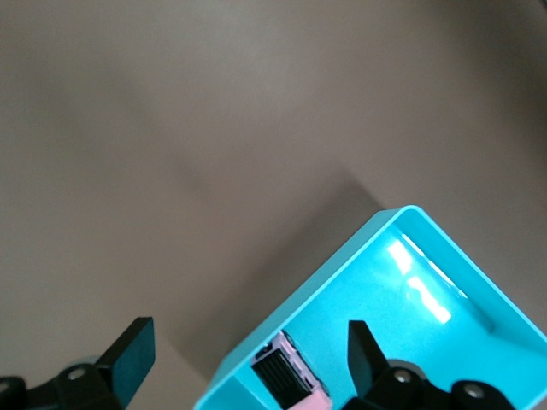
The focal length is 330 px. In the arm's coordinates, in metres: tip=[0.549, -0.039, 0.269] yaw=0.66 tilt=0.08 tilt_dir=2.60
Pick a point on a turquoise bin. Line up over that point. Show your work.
Turquoise bin: pixel (436, 315)
Going straight down, the gripper lands at: (271, 244)
Error right in the picture: about 0.209 m
Error up in the picture: about -0.094 m
Picture right, in the arm's axes = (cos(yaw), sin(yaw)) = (cos(0.66), sin(0.66)) = (0.790, 0.613)
Picture up, in the arm's axes = (-sin(yaw), cos(yaw)) = (-0.613, 0.790)
Move = error right * picture right + error up * picture up = 0.209 * (0.790, 0.613) + (-0.094) * (-0.613, 0.790) = (0.223, 0.054) m
Target = tip + move = (0.549, -0.039) + (0.223, 0.054) = (0.772, 0.015) m
Length of the move = sqrt(0.223^2 + 0.054^2) = 0.229 m
Lined up already (within 0.02 m)? 0.229 >= 0.02, so no
